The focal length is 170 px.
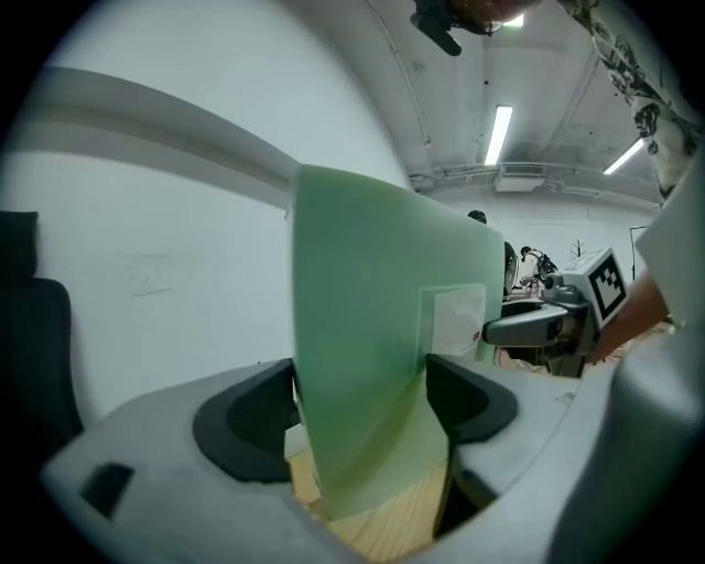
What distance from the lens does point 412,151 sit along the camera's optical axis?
2.289 m

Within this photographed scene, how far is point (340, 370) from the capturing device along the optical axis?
0.068 m

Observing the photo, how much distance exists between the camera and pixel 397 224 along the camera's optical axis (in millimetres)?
77

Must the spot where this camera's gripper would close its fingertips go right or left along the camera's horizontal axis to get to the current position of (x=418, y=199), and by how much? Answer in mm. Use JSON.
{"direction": "right", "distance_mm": 26}

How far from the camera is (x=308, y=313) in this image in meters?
0.063

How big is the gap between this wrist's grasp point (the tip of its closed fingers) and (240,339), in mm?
635

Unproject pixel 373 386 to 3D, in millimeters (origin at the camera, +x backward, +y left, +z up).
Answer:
(-75, -9, -54)

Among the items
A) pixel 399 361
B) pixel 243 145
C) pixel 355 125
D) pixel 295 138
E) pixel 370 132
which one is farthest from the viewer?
pixel 370 132

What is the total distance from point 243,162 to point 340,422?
2.705ft

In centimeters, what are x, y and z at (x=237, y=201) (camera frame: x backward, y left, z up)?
(-51.5, 44.9, 29.4)

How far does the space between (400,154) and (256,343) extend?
126.02 inches

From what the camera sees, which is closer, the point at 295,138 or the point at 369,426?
the point at 369,426

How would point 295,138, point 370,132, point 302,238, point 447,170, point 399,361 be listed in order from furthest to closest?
point 447,170 → point 370,132 → point 295,138 → point 399,361 → point 302,238

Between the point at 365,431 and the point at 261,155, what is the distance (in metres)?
0.799

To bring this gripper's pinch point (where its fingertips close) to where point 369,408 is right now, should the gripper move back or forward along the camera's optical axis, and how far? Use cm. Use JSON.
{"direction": "back", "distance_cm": 3.5}

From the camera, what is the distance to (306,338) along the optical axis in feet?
0.205

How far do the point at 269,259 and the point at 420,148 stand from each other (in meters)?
2.912

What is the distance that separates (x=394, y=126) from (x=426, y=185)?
1.812m

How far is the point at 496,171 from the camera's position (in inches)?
91.90

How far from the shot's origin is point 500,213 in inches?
110.75

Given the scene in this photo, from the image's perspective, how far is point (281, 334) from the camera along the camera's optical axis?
2.304ft

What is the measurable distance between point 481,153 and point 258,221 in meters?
3.707

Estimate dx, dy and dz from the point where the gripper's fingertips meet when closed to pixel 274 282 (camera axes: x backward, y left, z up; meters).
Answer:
(-0.572, 0.363, 0.037)

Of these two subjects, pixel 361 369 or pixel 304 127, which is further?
pixel 304 127

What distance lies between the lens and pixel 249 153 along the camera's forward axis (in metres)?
0.478

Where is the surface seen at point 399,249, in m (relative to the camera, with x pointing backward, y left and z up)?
(-0.078, -0.021, 0.014)

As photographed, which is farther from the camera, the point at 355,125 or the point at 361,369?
the point at 355,125
